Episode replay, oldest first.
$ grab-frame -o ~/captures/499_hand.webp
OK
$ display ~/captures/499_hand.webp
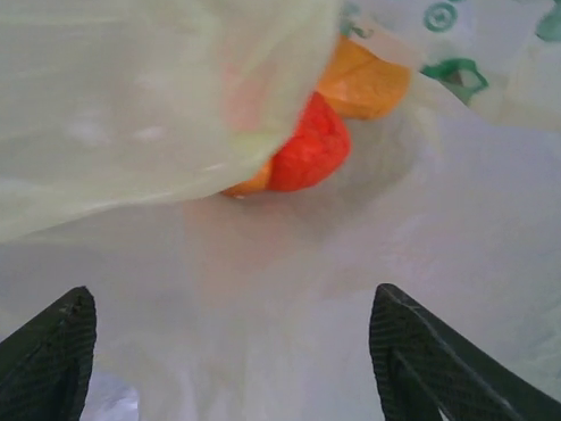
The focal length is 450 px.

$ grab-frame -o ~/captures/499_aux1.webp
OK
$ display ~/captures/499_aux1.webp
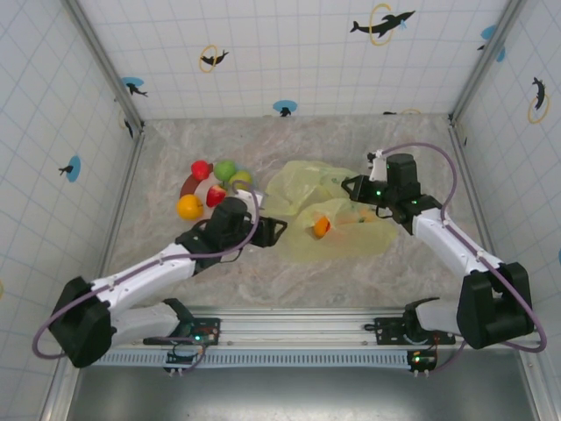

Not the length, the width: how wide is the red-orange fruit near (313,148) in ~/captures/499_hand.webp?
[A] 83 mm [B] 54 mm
[B]
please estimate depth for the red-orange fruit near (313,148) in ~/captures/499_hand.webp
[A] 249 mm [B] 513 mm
[A]
